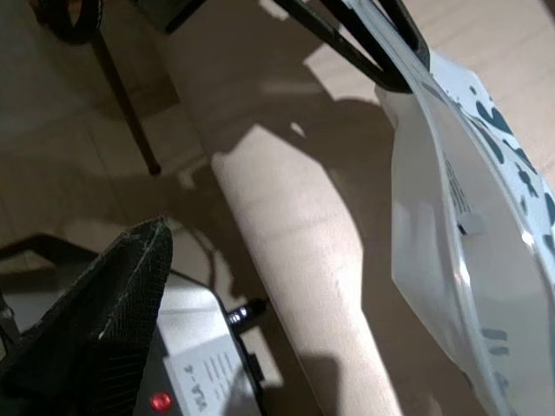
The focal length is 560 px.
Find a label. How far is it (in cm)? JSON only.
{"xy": [203, 369], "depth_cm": 77.2}
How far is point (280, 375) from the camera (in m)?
1.03
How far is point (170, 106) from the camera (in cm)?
112.2
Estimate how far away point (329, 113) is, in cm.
30.8
